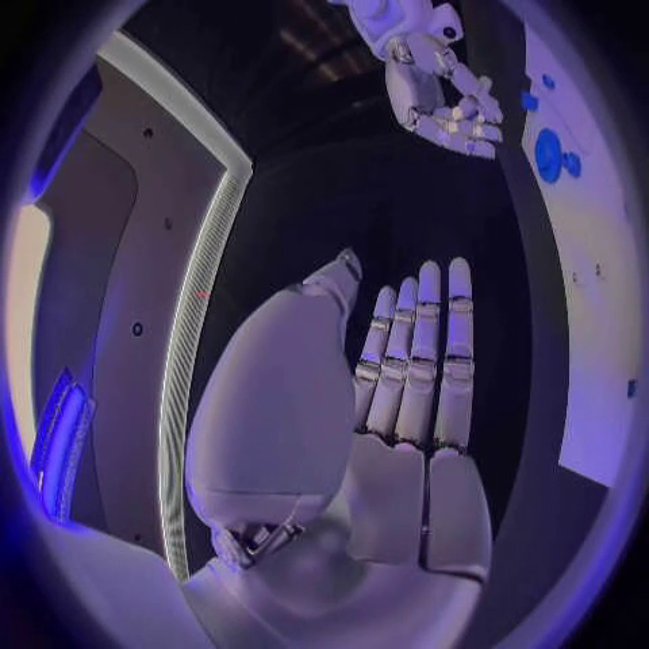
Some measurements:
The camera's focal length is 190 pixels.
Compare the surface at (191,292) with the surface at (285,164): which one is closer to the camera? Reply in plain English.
When the surface at (191,292) and the surface at (285,164) are compared by distance to the camera, the closer is the surface at (191,292).
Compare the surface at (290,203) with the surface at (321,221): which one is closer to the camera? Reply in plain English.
When the surface at (290,203) and the surface at (321,221) are compared by distance to the camera, the closer is the surface at (321,221).
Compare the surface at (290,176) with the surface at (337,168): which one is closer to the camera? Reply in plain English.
When the surface at (290,176) and the surface at (337,168) are compared by distance to the camera, the closer is the surface at (337,168).
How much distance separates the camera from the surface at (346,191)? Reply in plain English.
The camera sees the surface at (346,191) at a depth of 77.9 centimetres.
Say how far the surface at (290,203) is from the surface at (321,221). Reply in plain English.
distance from the surface at (290,203) to the surface at (321,221) is roughly 29.3 centimetres
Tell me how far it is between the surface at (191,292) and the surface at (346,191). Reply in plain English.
The surface at (191,292) and the surface at (346,191) are 100.4 centimetres apart.
